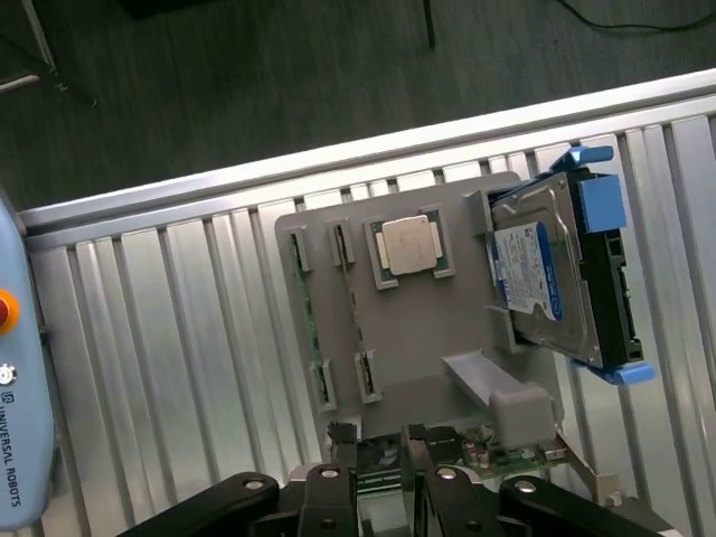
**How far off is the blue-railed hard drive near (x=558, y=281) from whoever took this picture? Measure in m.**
0.243 m

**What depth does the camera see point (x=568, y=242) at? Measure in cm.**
22.5 cm

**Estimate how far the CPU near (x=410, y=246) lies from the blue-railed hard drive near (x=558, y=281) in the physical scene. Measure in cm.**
13.1 cm

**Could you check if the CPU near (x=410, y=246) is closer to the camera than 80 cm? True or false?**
True

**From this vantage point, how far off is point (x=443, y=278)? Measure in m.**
0.364 m

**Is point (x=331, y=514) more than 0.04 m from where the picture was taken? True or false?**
True

